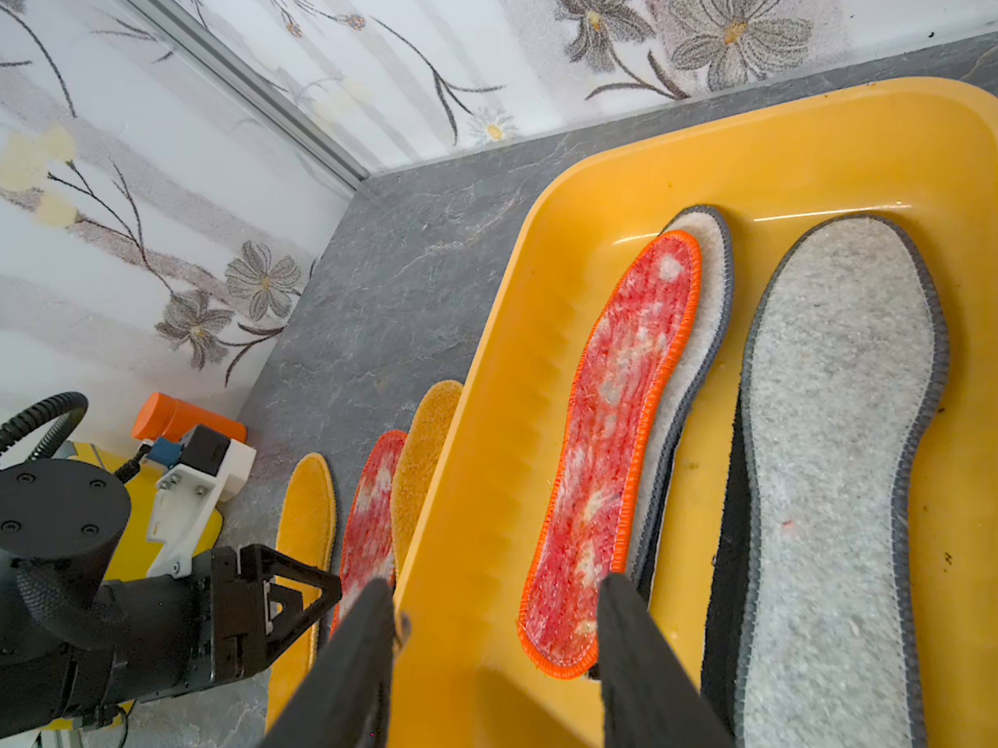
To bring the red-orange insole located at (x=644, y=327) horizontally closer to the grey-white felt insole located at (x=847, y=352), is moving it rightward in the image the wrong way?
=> no
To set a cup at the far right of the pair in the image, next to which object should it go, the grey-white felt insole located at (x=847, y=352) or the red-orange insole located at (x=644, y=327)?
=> the grey-white felt insole
